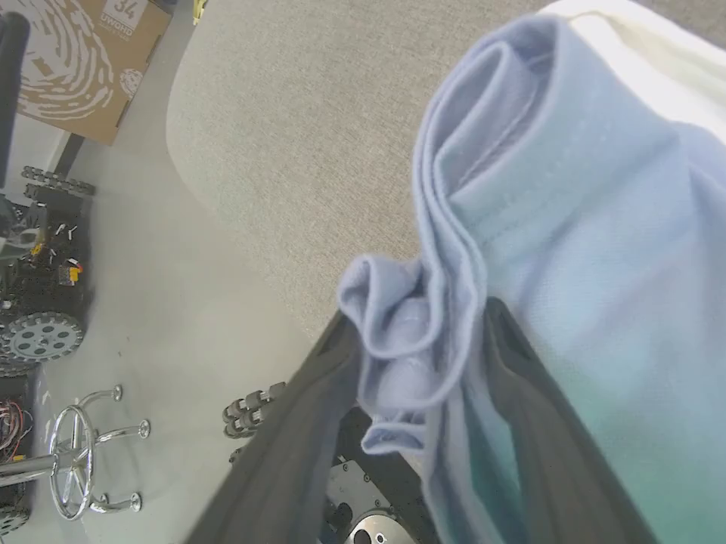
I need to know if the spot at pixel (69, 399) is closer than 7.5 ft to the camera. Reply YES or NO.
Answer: YES.
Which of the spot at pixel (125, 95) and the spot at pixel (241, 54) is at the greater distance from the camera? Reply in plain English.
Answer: The spot at pixel (125, 95), by depth.
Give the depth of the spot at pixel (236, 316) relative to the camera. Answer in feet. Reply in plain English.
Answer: Estimated at 3.1 ft.
